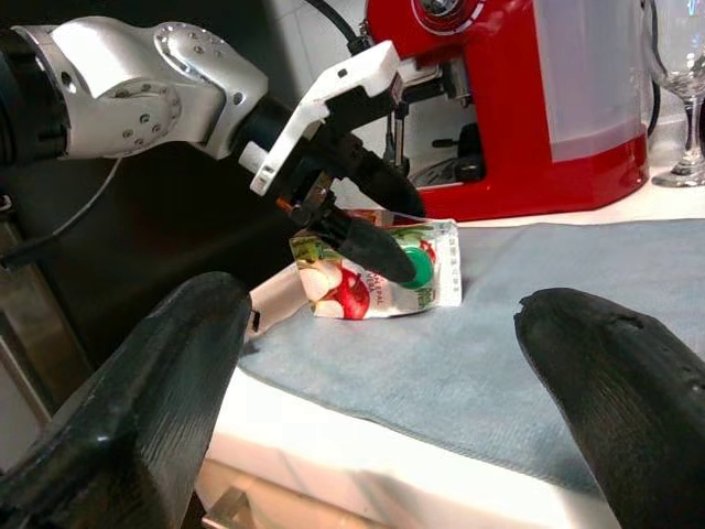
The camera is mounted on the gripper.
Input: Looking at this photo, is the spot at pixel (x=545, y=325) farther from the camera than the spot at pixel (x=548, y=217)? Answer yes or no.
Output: No.
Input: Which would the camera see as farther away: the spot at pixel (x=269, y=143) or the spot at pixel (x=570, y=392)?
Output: The spot at pixel (x=269, y=143).
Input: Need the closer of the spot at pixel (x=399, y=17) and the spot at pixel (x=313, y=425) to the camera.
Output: The spot at pixel (x=313, y=425).
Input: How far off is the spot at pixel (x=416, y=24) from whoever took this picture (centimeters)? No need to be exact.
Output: 45 centimetres.
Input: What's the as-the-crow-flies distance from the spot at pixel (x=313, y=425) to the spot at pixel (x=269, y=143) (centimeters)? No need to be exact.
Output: 17 centimetres.
